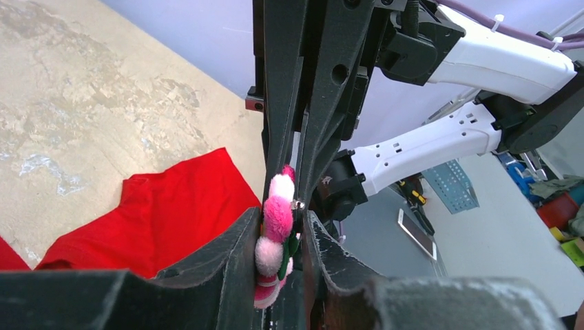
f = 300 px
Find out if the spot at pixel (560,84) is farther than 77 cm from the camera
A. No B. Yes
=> A. No
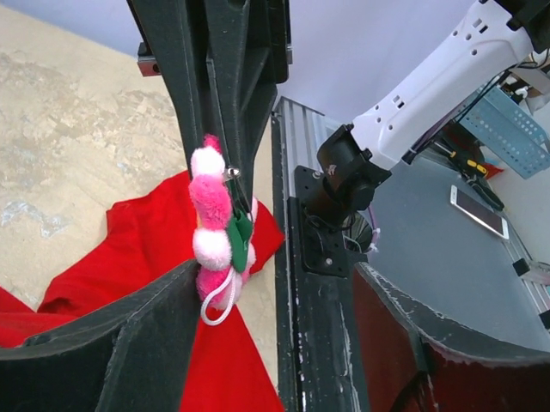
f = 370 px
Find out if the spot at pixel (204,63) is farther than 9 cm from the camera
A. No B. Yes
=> B. Yes
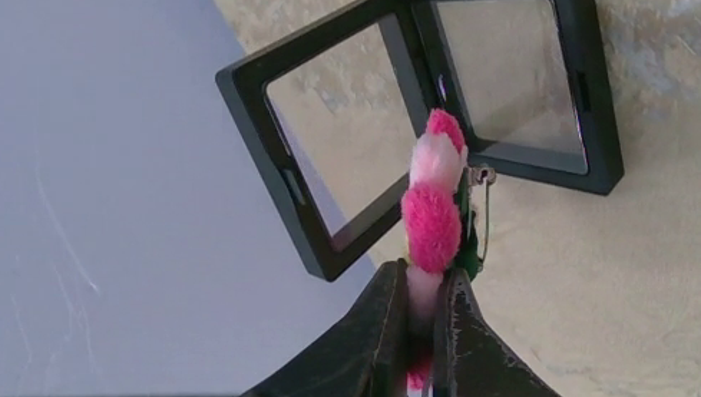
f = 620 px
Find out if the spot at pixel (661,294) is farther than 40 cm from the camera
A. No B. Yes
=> A. No
